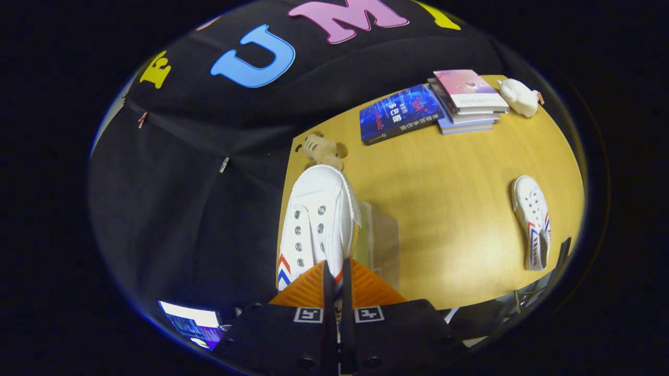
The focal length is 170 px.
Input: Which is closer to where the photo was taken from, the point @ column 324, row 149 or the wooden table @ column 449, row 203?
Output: The wooden table is nearer.
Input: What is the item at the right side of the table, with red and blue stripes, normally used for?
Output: wearing on a foot
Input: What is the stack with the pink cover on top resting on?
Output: the wooden table
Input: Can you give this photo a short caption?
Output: An orange-jawed gripper works over a table with white sneakers, books and small plush toys.
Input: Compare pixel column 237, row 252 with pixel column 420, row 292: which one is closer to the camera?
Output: Pixel column 420, row 292 is closer.
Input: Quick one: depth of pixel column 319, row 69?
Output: Depth: 48.1 centimeters.
